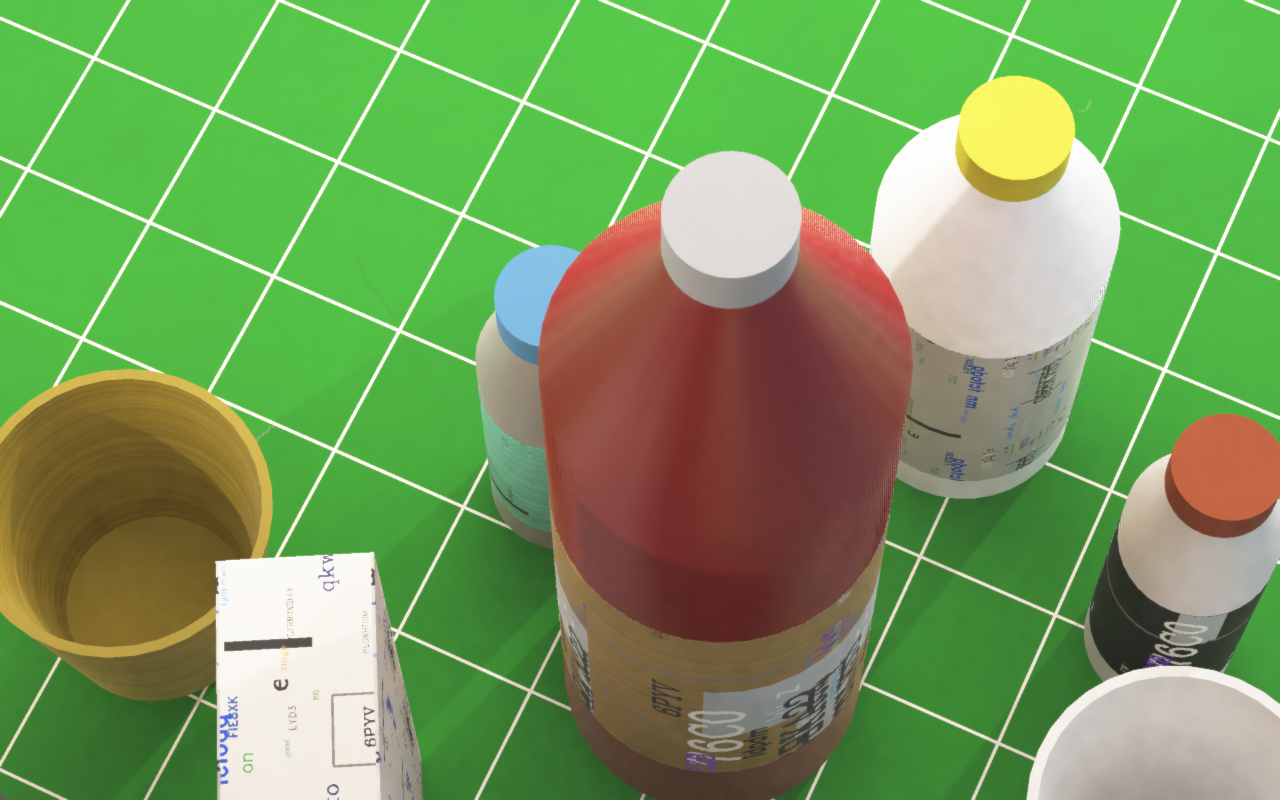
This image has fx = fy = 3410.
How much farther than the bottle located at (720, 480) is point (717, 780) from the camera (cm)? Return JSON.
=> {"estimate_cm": 19.6}
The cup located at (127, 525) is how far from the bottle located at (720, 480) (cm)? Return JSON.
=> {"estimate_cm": 31.0}
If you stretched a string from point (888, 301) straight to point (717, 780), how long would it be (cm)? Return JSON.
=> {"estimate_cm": 21.9}
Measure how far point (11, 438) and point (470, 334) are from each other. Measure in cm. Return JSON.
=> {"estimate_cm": 16.0}
